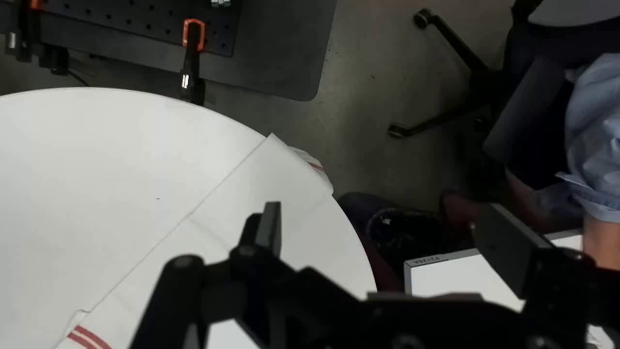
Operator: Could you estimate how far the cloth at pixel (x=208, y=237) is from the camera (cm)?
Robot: Around 56.2 centimeters.
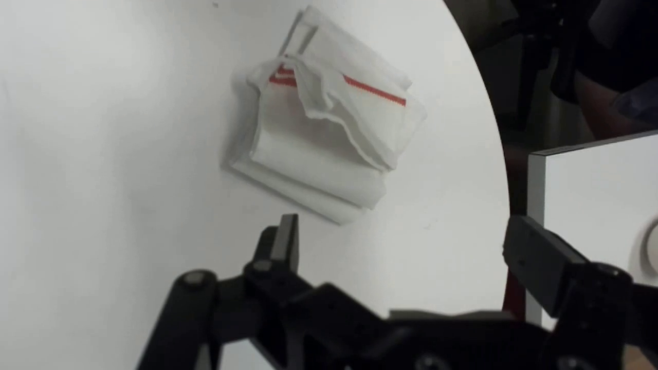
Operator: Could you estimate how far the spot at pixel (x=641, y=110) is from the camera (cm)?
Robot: Around 80.1 centimeters.
